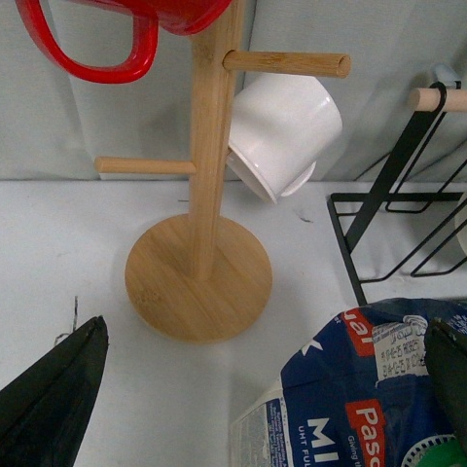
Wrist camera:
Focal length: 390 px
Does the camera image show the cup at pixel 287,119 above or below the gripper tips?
Above.
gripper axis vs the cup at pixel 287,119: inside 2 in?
Yes
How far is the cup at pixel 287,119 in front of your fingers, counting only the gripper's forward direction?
Approximately 153 mm.
